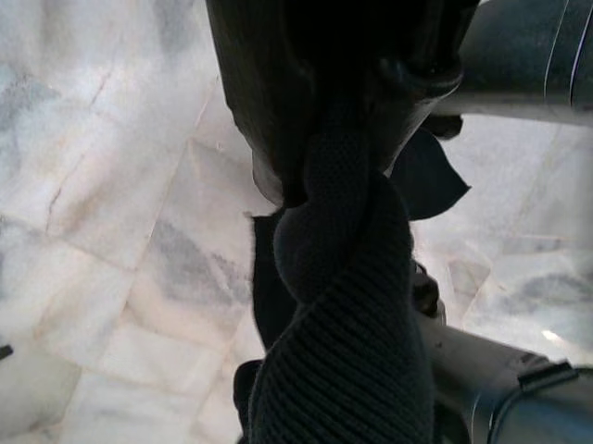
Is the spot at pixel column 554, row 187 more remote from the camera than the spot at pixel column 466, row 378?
Yes

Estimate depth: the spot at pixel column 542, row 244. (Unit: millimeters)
Around 793 mm

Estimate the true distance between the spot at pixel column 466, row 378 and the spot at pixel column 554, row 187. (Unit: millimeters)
Around 675 mm

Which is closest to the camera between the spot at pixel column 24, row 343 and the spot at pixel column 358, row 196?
The spot at pixel column 358, row 196

